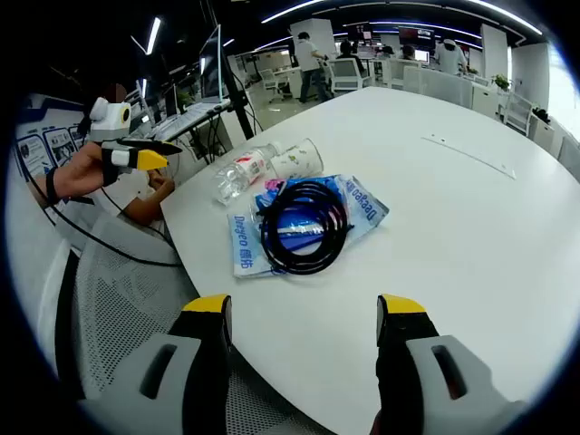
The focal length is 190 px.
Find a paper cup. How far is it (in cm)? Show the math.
Pixel: (301, 162)
Opposite edges: (278, 175), (318, 152)
Size in the image = sqrt((318 - 278)^2 + (175 - 152)^2) = 46 px
Physical size ≈ 8.0 cm
Distance from the camera = focal length * physical size / size in the image = 190 * 8.0 / 46 = 33.0 cm
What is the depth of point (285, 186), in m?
0.266
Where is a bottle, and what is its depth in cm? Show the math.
Pixel: (232, 180)
Opposite edges: (237, 158), (254, 180)
Size in the image = sqrt((254 - 237)^2 + (180 - 158)^2) = 28 px
Physical size ≈ 5.3 cm
Distance from the camera = focal length * physical size / size in the image = 190 * 5.3 / 28 = 36.0 cm
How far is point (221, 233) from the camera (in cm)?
29.9
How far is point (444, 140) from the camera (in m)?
0.376
